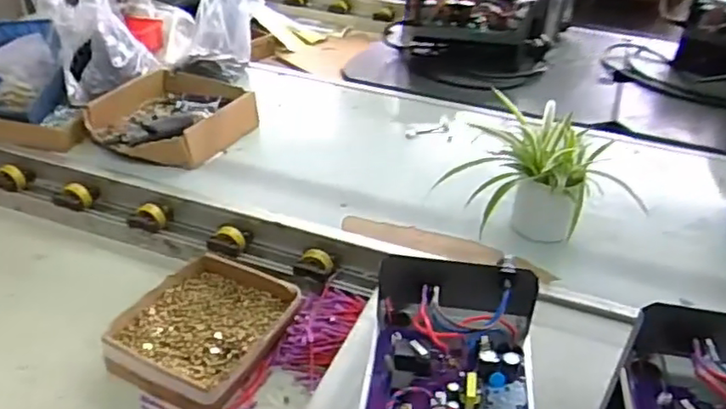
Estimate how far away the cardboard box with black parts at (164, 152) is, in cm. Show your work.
Endpoints: (87, 105), (252, 131)
True size ≈ 30.9 cm
Apparent size = √((252 - 87)² + (131 - 105)²) = 167 px
Focal length ≈ 640 px
Distance from the camera = focal length · true size / apparent size = 640 · 30.9 / 167 = 118.4 cm
